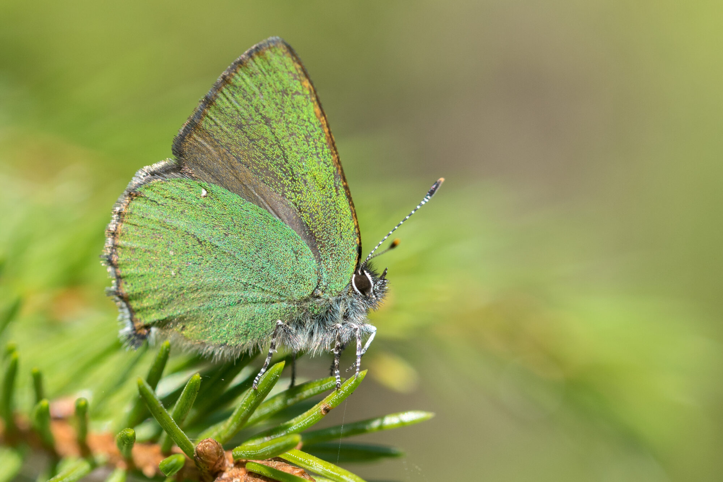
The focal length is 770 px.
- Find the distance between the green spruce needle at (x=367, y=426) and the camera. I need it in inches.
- From where the picture was taken, the green spruce needle at (x=367, y=426) is about 1.4 inches away.
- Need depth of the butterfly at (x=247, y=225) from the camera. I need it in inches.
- The camera sees the butterfly at (x=247, y=225) at a depth of 2.0 inches.
